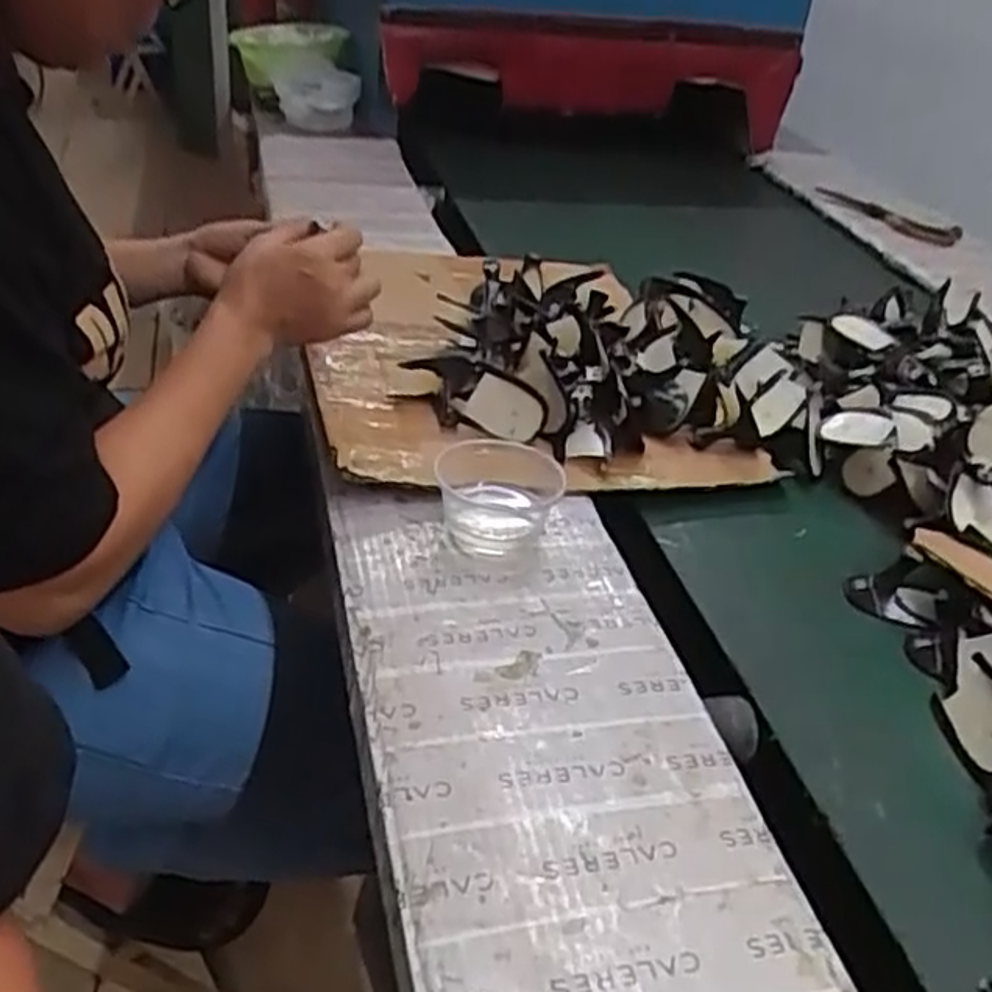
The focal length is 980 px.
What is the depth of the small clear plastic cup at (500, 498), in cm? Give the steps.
Endpoints: (437, 486), (566, 486)
Physical size ~ 9.1 cm
Size in pixels = 566 - 437 = 129 px
Distance = focal length * physical size / size in pixels = 980 * 9.1 / 129 = 69.1 cm
